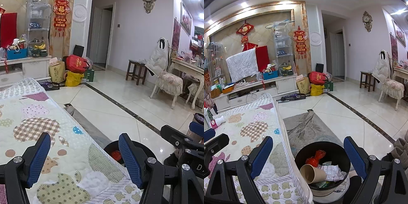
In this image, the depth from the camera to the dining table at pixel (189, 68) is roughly 2.0 m.
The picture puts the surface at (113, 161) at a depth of 0.3 m.
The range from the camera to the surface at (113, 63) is 3.5 m.
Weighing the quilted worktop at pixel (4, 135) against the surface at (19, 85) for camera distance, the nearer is the quilted worktop at pixel (4, 135).
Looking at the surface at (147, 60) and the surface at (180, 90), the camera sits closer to the surface at (180, 90).
